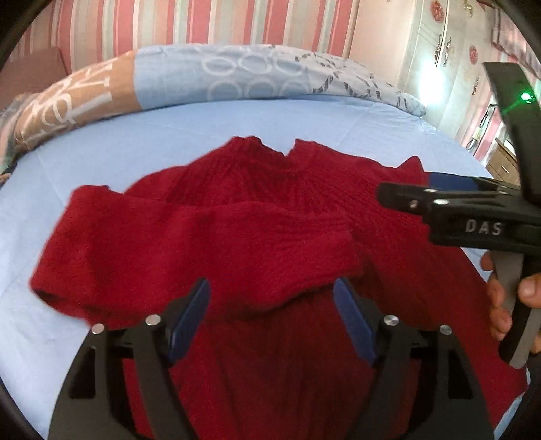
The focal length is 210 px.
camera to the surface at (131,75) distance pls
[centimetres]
approx. 35 cm
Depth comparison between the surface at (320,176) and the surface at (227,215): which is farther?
the surface at (320,176)
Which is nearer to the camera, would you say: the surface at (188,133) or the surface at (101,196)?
the surface at (101,196)
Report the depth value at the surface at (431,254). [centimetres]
approx. 19 cm
